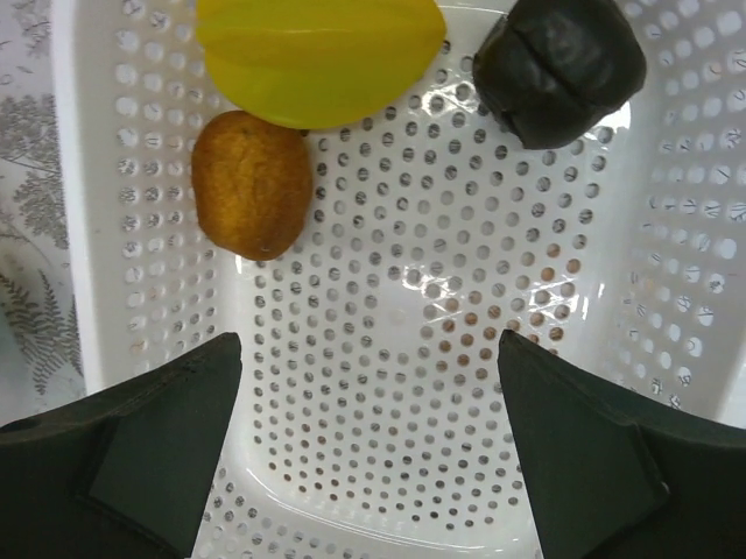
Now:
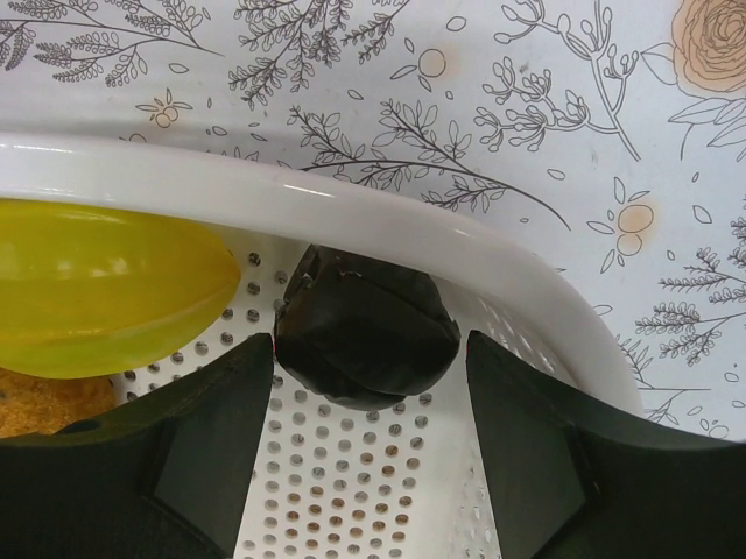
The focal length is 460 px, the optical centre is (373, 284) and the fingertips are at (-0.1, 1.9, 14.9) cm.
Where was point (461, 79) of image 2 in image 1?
out of view
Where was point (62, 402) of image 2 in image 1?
[284, 149]
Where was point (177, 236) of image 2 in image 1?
out of view
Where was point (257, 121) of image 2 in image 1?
out of view
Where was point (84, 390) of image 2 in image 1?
[298, 148]
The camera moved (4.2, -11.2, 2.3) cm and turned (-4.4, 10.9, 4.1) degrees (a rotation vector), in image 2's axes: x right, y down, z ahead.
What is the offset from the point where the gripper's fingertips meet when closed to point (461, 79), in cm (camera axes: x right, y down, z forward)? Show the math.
In image 1: out of view, so can't triangulate
Depth ≈ 15.3 cm
Right of the camera = (x - centre x) · depth / focal length = (461 - 373) · 15.3 / 460 = 2.9 cm
Down from the camera = (y - centre y) · depth / focal length = (79 - 284) · 15.3 / 460 = -6.8 cm
Offset = (right, down, depth) - fingertips = (2.9, -6.8, 15.3) - (-0.1, 1.9, 14.9) = (3.0, -8.7, 0.4) cm
Would the fingertips close on that exact spot? no
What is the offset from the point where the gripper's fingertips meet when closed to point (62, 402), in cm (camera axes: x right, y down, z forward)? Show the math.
In image 1: (284, 149)
Lens distortion: small
Without the rotation = (284, 149) rotated by (4.4, -10.9, -4.1) degrees = (173, 111)
Disparity in y = 111 - 402 = -291 px
Pixels from centre = 111 - 284 = -173 px
Depth = (focal length · move down - pixels from centre · move ahead) / disparity = (460 · (-11.2) - (-173) · 2.3) / (-291) = (-5152 - (-397.9)) / (-291) = -4754.1 / (-291) = 16.3 cm
Right of the camera ≈ -11.2 cm
Down from the camera ≈ 4.2 cm
Offset = (right, down, depth) - fingertips = (-11.2, 4.2, 16.3) - (-0.1, 1.9, 14.9) = (-11.1, 2.3, 1.4) cm
Would the fingertips close on that exact spot? no
